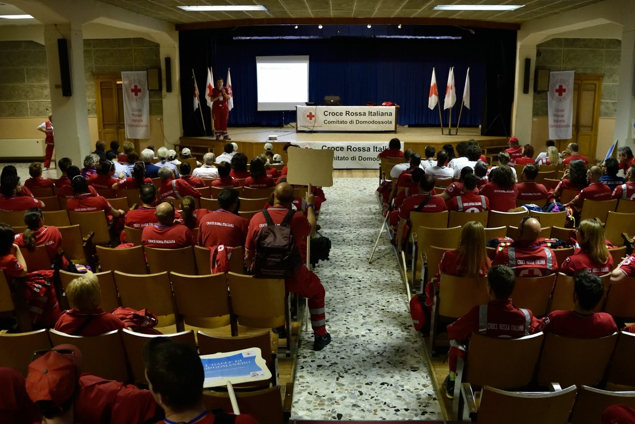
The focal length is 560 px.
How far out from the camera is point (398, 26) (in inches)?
628

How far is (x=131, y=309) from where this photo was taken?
3.70m

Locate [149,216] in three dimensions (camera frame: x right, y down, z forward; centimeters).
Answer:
(-164, 5, 551)

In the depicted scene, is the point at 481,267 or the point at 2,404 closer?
the point at 2,404

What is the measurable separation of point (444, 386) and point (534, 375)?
0.76 meters

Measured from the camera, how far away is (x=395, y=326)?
16.1 feet

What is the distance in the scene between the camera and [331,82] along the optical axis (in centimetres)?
1841

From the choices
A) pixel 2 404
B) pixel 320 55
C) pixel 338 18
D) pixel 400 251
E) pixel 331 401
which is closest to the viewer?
pixel 2 404

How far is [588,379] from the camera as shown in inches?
120

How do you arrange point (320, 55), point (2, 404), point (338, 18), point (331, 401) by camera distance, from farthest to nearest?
point (320, 55) > point (338, 18) > point (331, 401) > point (2, 404)

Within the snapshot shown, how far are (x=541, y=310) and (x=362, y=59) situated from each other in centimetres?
1526

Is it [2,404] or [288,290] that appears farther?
[288,290]

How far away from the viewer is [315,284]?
4324mm

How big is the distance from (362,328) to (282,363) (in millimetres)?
922

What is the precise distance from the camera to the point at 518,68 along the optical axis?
14.4 meters

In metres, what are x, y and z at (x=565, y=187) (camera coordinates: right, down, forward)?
(3.17, -0.32, 7.08)

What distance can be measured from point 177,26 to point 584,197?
11584 millimetres

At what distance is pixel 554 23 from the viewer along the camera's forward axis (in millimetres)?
12191

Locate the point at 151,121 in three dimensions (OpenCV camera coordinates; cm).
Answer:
(-462, -251, 1577)

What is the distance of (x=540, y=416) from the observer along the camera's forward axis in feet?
8.10

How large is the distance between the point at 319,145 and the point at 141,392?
11.1 m

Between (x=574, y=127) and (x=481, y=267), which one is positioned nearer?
(x=481, y=267)

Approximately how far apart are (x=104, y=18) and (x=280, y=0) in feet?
11.1
